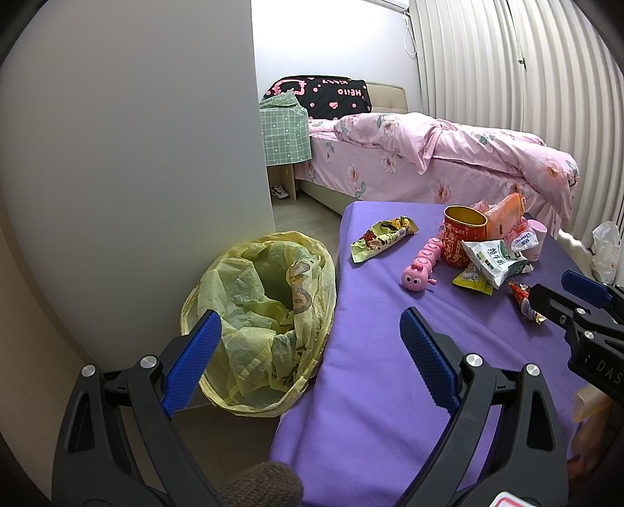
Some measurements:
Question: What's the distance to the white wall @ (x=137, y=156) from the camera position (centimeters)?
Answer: 26.4 centimeters

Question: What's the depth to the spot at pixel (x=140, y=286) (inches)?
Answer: 13.8 inches

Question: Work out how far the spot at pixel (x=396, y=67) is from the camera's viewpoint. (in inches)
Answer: 83.7 inches

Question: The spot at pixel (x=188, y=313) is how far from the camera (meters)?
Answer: 0.332 meters

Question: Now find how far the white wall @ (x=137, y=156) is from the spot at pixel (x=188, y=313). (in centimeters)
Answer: 25.2 centimeters

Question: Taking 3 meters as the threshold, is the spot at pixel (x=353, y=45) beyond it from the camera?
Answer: No

